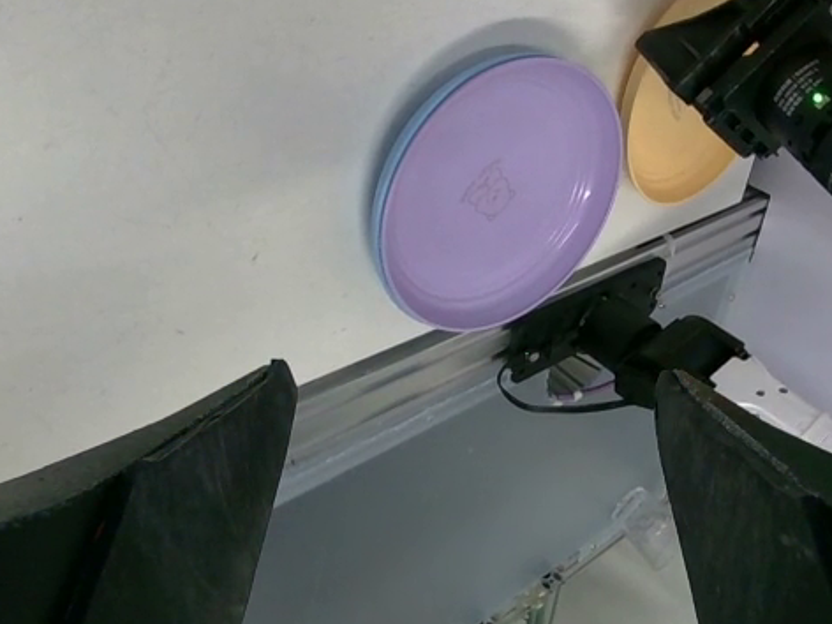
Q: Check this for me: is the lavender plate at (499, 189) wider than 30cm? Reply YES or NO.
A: NO.
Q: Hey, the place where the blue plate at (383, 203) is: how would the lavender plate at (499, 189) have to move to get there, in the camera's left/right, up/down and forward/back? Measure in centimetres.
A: 6.9 left; 2.1 down; 7.8 back
